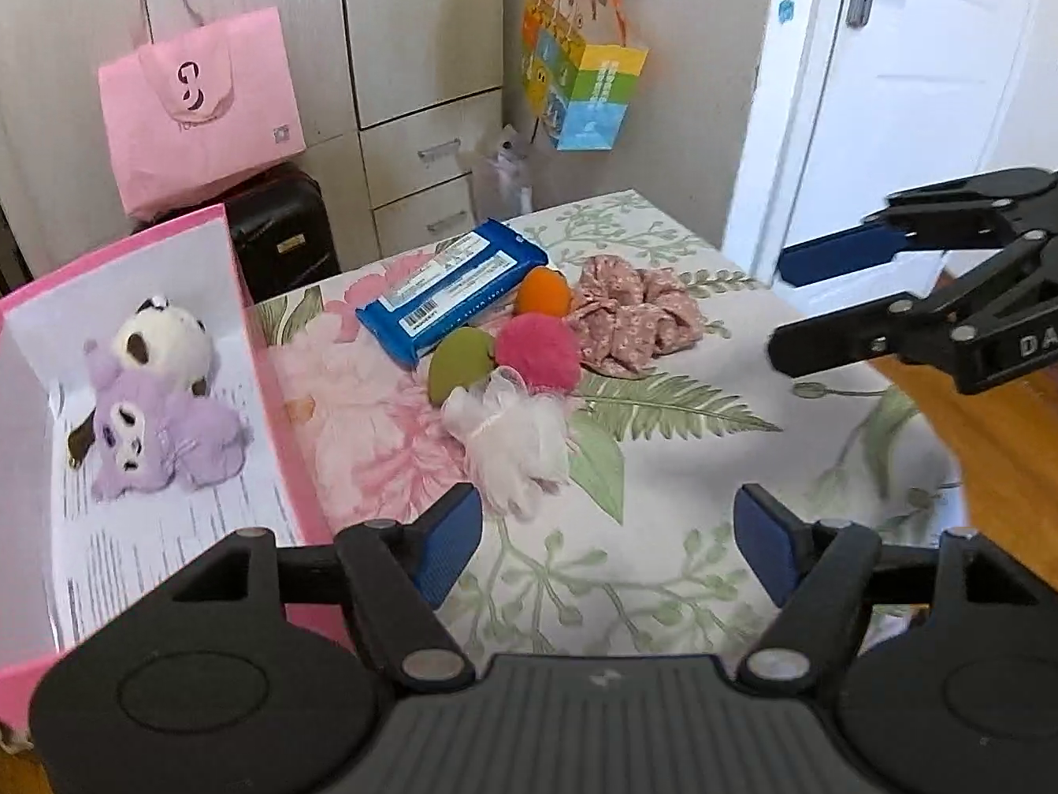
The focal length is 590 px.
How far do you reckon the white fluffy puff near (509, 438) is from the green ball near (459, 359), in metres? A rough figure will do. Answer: Around 0.08 m.
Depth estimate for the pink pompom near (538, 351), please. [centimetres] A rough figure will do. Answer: Approximately 36 cm.
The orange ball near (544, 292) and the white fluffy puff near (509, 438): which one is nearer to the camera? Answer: The white fluffy puff is nearer.
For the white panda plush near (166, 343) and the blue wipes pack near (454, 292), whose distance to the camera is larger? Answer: That's the blue wipes pack.
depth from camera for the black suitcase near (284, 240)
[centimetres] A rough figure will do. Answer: Roughly 81 cm from the viewpoint.
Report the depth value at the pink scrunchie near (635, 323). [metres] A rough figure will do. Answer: 0.39 m, roughly.
